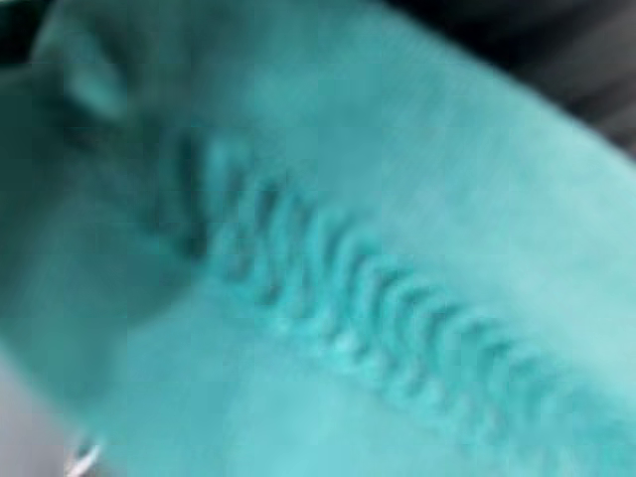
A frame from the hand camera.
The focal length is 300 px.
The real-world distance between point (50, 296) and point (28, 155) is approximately 4.9 centimeters.
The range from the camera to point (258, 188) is 10.7 centimeters.
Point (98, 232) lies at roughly 10.7 centimeters from the camera.
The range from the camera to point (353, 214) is 11.0 centimeters.
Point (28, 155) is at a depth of 10.1 centimeters.
